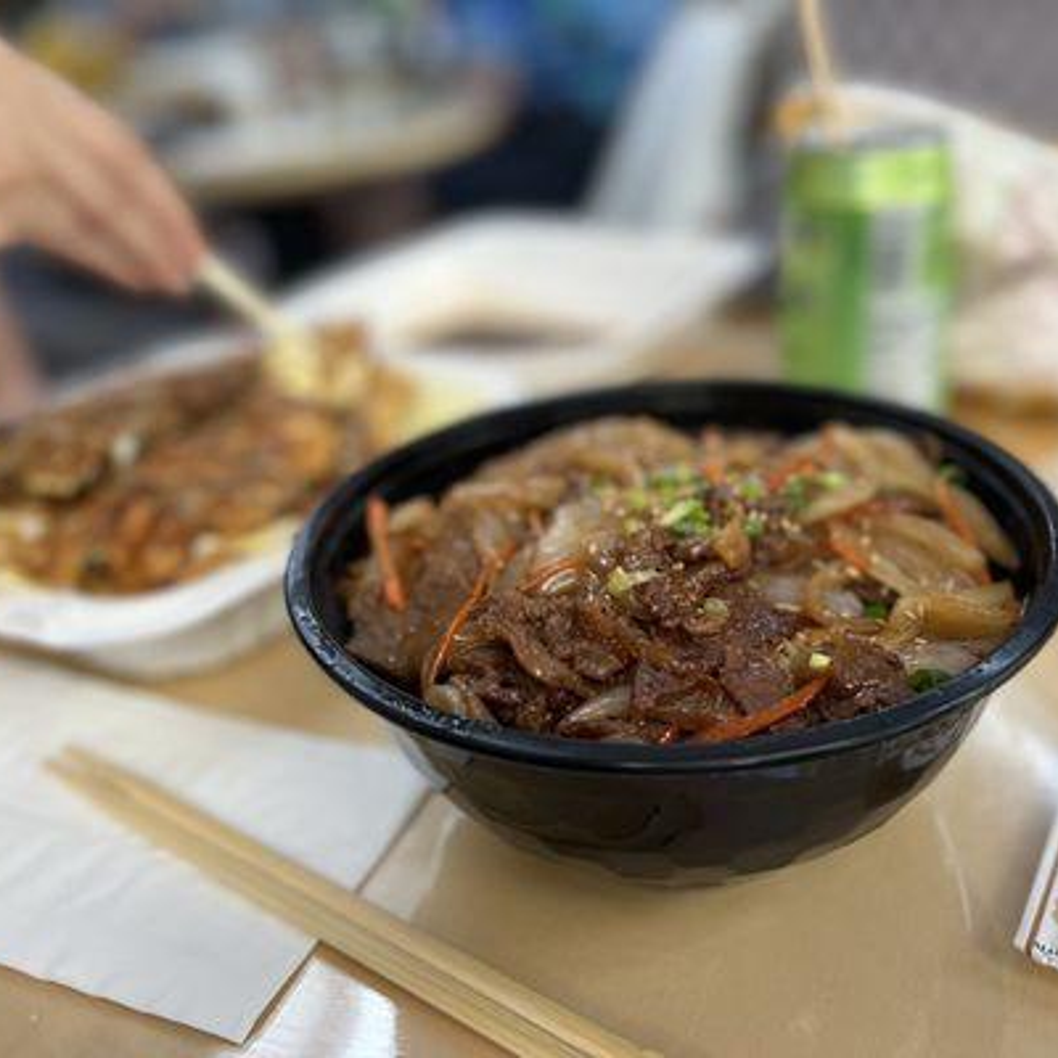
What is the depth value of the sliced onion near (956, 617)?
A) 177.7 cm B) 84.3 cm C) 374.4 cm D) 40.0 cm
D) 40.0 cm
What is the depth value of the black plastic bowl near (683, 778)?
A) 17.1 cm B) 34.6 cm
B) 34.6 cm
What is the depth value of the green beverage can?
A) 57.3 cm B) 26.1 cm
A) 57.3 cm
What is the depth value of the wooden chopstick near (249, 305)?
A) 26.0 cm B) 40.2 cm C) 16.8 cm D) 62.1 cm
D) 62.1 cm
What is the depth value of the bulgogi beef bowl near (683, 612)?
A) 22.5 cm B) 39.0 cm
B) 39.0 cm
